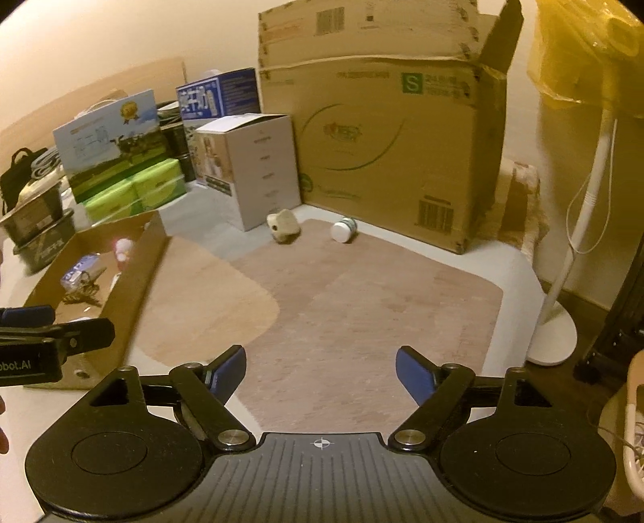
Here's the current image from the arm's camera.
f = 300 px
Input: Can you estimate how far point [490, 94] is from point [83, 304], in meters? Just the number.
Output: 0.69
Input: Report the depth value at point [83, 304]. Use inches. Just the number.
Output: 15
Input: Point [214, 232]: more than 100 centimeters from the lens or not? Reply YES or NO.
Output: NO
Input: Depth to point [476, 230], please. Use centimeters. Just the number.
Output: 44
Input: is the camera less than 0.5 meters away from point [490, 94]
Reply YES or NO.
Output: YES
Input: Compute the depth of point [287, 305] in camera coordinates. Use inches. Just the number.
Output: 14
